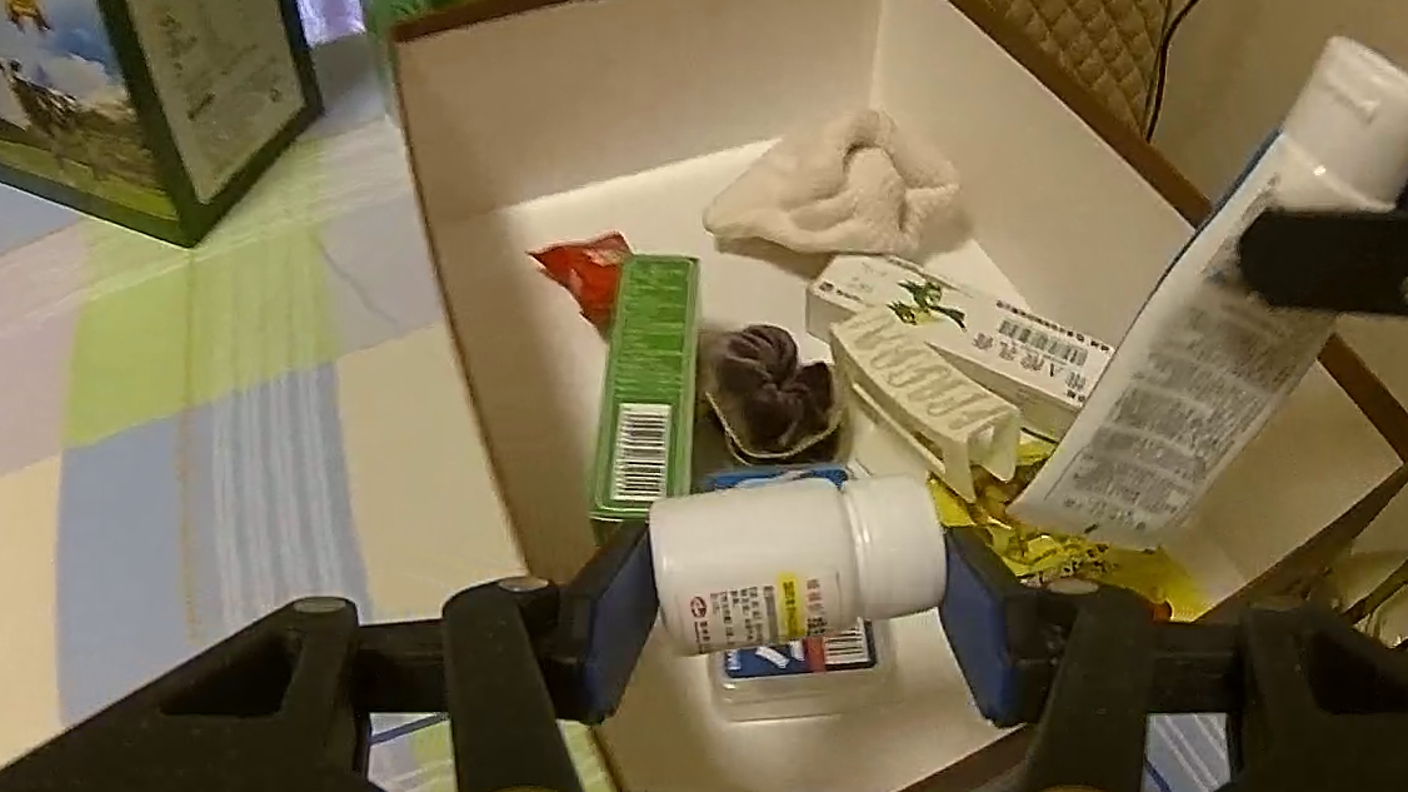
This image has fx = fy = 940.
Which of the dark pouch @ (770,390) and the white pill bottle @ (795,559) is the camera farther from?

dark pouch

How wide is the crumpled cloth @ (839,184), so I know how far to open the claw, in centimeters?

5.8

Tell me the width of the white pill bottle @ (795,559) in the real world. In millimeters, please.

25

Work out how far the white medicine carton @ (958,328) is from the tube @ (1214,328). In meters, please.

0.199

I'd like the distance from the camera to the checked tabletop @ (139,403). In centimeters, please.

35.1

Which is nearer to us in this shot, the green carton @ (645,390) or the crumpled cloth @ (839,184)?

green carton

